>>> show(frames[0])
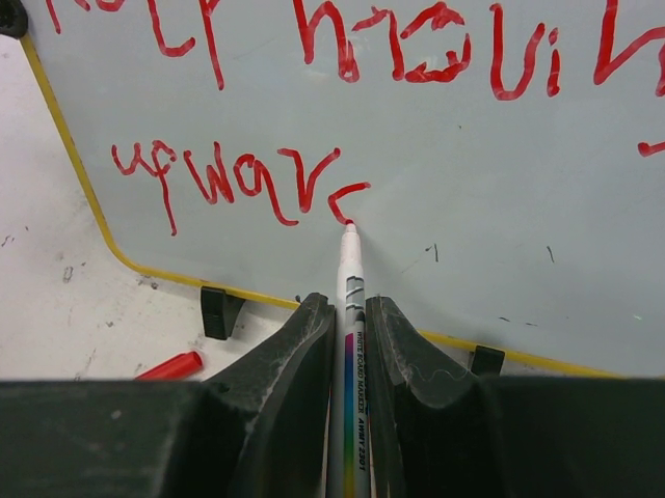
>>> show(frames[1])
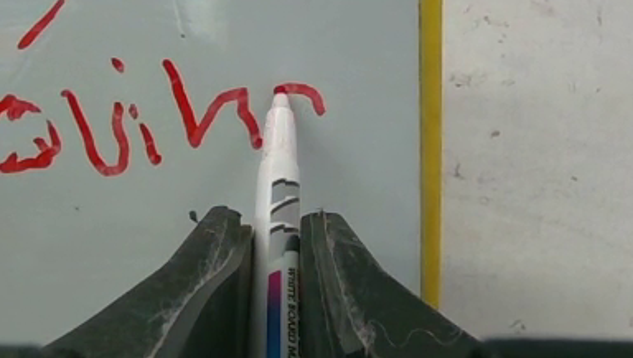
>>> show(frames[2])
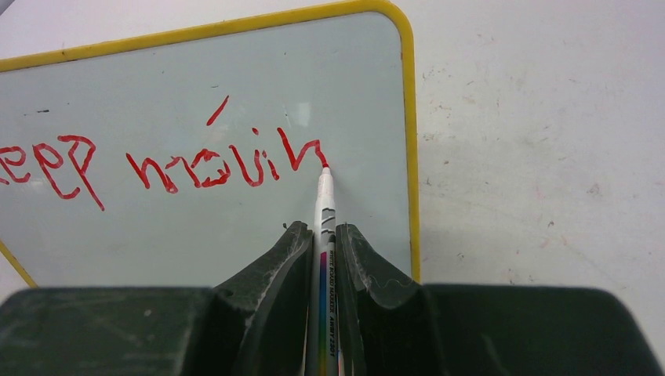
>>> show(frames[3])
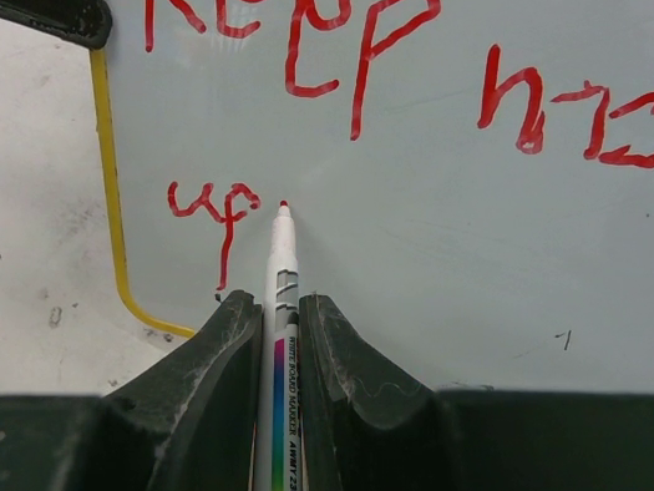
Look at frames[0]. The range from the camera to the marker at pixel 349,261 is 0.16 m.
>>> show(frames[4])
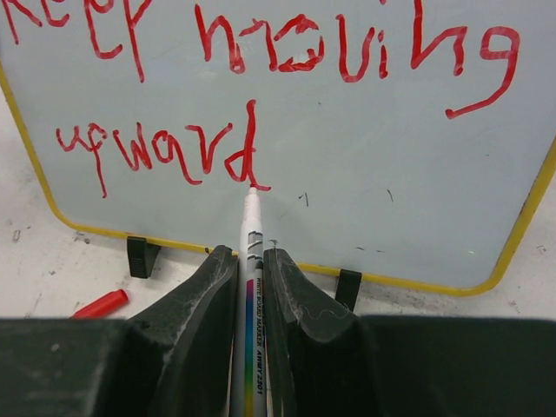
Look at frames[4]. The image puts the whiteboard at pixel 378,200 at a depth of 0.20 m.
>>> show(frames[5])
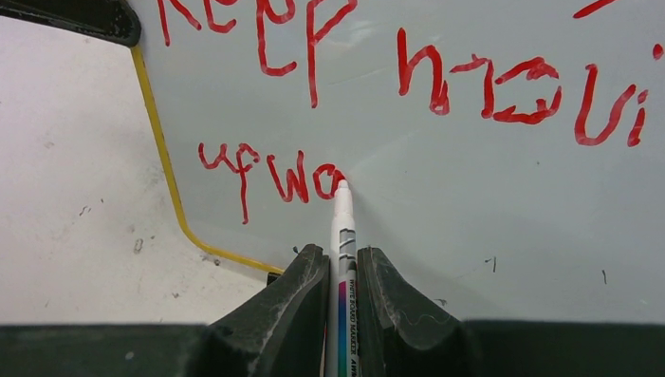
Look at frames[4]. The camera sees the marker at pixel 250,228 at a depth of 0.16 m.
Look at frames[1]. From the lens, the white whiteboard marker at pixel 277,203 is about 0.15 m away.
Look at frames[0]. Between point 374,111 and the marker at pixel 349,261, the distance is 0.05 m.
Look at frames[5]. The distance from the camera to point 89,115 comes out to 0.37 m.
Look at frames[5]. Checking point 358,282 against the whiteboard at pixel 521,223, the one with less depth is point 358,282.
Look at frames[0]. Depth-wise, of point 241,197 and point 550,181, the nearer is point 550,181.
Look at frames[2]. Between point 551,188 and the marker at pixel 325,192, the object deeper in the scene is point 551,188.
